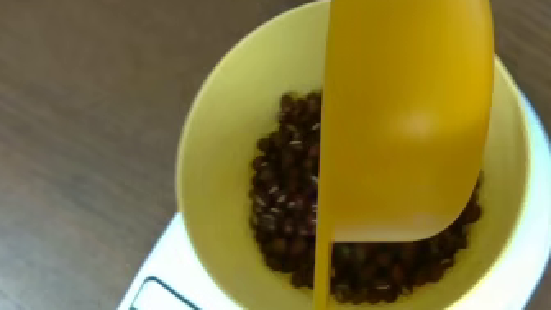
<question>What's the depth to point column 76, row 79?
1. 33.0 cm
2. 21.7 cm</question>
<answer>1</answer>
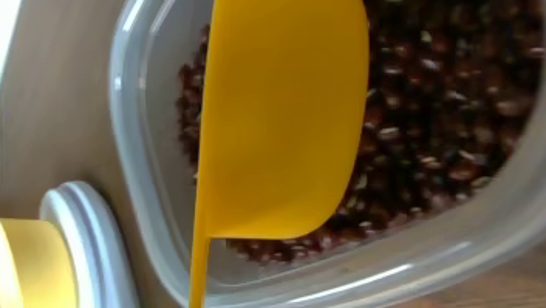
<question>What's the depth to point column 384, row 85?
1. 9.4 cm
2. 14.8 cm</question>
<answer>2</answer>
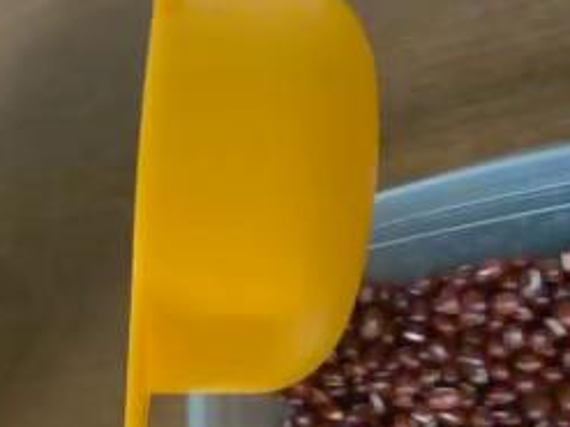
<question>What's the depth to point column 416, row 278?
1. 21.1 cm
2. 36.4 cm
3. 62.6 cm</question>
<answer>1</answer>
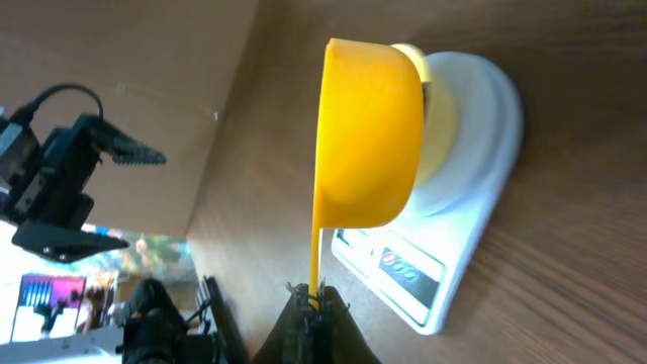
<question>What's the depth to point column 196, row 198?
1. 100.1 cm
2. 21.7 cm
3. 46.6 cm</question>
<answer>1</answer>
